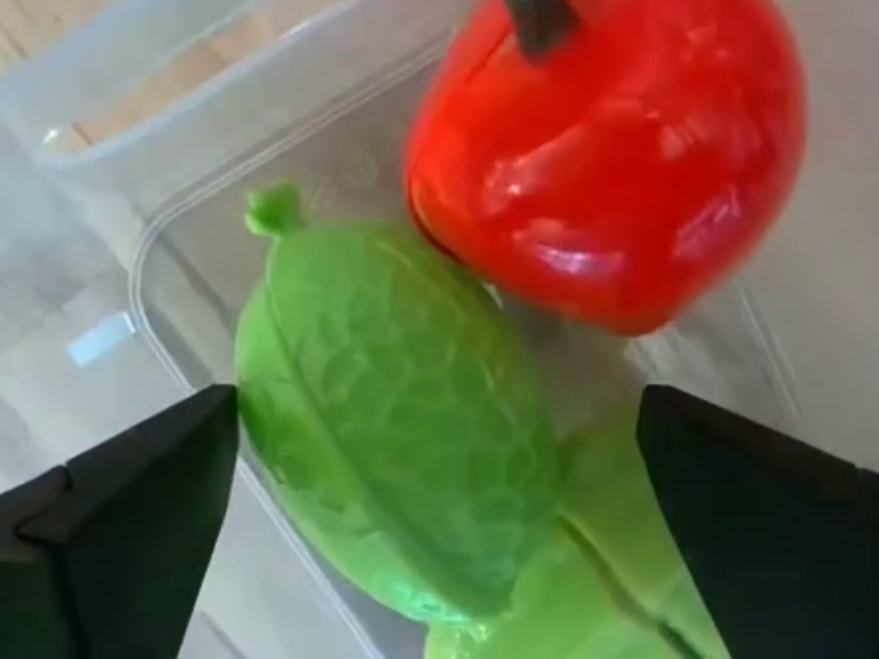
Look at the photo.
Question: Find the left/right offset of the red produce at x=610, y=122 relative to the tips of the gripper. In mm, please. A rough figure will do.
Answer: 19mm right

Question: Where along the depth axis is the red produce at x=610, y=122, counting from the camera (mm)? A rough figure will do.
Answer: 88mm

